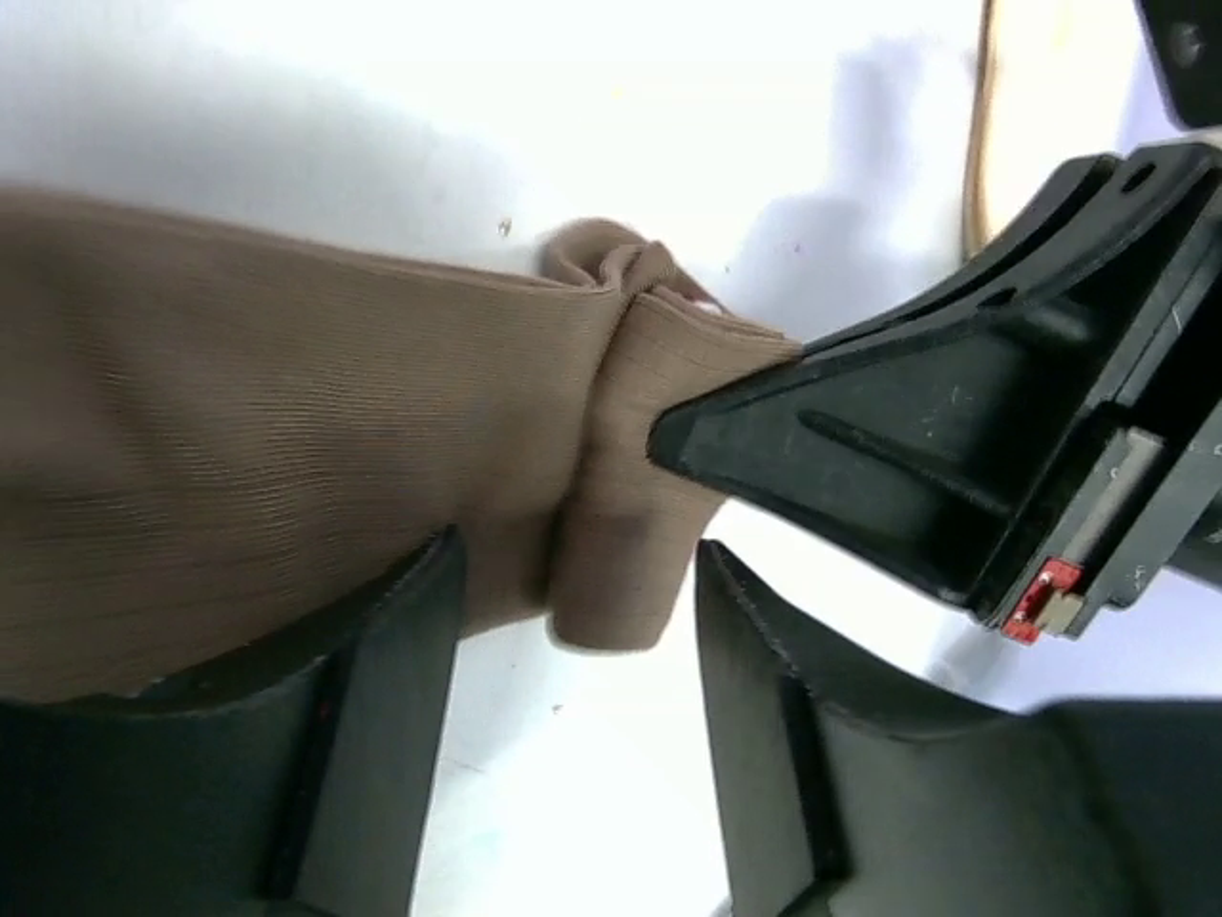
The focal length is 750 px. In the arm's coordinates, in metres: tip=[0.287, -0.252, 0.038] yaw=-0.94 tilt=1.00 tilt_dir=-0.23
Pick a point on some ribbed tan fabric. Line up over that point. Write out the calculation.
Ribbed tan fabric: at (243, 415)
Where the gripper would land: (494, 521)
Gap right in the image ≈ -0.052 m
Gap up in the image ≈ 0.033 m
Image right, in the arm's axes = (cos(yaw), sin(yaw)) = (cos(-0.94), sin(-0.94)) = (0.590, -0.808)
Image up, in the arm's axes = (-sin(yaw), cos(yaw)) = (0.808, 0.590)
Move = gap right × image right + gap up × image up = -0.052 × (0.590, -0.808) + 0.033 × (0.808, 0.590) = (-0.004, 0.061) m
Goal = tip + move = (0.287, -0.252) + (-0.004, 0.061) = (0.283, -0.191) m
Length of the move = √((-0.004)² + 0.061²) = 0.061 m
Lined up already (within 0.02 m)? 0.061 ≥ 0.02, so no
